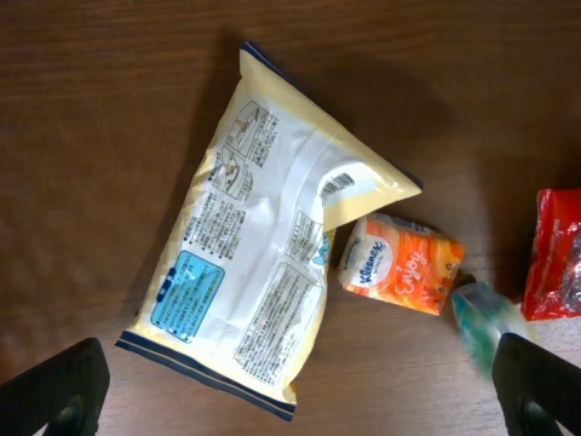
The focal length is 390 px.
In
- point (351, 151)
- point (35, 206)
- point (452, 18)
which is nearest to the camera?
point (351, 151)

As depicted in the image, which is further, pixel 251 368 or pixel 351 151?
pixel 251 368

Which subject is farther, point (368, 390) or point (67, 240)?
point (368, 390)

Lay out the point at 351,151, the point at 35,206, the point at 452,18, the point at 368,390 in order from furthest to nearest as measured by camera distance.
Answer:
the point at 368,390 → the point at 35,206 → the point at 452,18 → the point at 351,151

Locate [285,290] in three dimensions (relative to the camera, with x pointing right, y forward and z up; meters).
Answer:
(-0.003, 0.256, -0.047)

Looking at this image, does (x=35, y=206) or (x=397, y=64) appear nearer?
(x=397, y=64)

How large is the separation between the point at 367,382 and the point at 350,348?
0.03m

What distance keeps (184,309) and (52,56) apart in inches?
7.36

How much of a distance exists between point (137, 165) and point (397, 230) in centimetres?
18.3

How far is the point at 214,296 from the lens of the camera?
0.885ft

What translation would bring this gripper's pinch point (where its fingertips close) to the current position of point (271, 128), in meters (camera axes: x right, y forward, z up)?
(-0.013, 0.126, 0.084)

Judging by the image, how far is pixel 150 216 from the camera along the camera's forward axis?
283 millimetres

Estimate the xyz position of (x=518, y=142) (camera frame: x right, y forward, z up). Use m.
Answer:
(0.162, 0.272, 0.054)

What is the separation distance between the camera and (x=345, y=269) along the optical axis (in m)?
0.27

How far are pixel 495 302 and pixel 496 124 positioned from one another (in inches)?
4.92

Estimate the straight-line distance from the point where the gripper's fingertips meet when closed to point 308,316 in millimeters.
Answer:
161

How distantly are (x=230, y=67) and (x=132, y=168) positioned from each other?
0.10m

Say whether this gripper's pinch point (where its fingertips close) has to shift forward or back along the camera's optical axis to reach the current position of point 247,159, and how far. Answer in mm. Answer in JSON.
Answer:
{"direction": "forward", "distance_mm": 139}

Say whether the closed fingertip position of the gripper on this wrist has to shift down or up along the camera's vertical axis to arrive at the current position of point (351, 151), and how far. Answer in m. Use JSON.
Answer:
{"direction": "up", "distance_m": 0.070}

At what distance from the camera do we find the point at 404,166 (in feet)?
0.90

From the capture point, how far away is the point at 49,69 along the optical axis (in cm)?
26.0

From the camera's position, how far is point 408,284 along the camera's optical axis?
0.26 metres

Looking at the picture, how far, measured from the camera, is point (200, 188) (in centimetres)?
25.9

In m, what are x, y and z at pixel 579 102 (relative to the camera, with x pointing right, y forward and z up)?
(0.202, 0.265, 0.081)

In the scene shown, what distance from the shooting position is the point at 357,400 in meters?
0.32

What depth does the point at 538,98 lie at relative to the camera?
265 millimetres

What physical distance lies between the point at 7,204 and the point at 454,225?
0.32m
